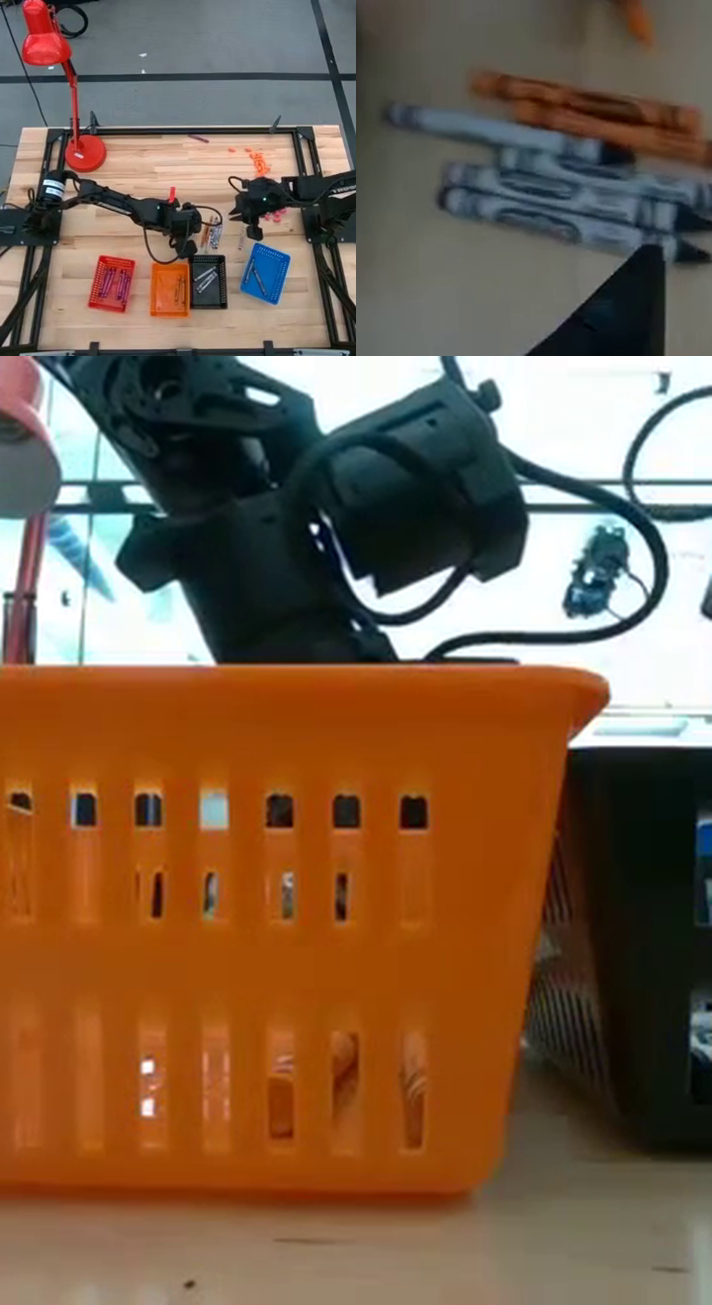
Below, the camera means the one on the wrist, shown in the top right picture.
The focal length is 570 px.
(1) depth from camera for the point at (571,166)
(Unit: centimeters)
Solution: 19.1 cm.
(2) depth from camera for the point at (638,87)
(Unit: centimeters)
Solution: 20.5 cm.
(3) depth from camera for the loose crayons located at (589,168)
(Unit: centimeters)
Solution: 18.9 cm.
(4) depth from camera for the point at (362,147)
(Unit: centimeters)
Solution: 22.3 cm.
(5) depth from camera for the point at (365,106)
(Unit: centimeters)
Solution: 23.0 cm.
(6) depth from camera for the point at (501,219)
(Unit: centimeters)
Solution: 19.3 cm.
